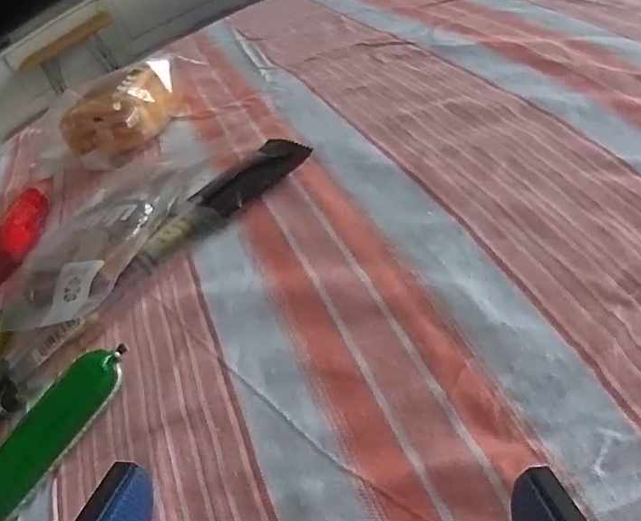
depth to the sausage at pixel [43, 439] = 18.9 cm
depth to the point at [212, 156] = 33.8 cm
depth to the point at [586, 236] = 19.7 cm
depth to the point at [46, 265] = 26.3 cm
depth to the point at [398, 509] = 14.6 cm
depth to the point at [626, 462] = 13.3 cm
